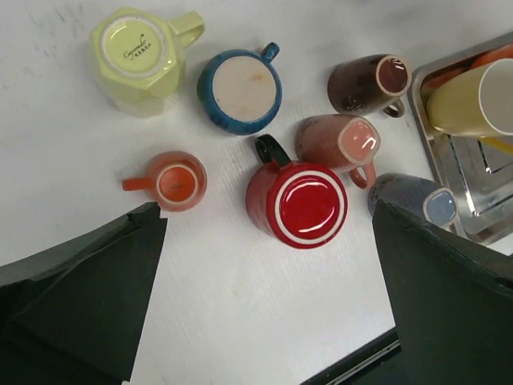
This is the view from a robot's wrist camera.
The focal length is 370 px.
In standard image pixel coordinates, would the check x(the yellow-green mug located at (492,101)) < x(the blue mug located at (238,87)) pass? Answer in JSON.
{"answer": "no"}

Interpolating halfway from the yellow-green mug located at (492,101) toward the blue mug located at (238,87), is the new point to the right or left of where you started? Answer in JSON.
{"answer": "left"}

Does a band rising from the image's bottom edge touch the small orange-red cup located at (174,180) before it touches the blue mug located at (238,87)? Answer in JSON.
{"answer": "yes"}

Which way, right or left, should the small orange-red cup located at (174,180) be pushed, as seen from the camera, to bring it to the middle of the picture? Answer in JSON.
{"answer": "right"}

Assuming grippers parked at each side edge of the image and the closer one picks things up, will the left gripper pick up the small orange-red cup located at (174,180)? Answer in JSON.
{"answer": "yes"}

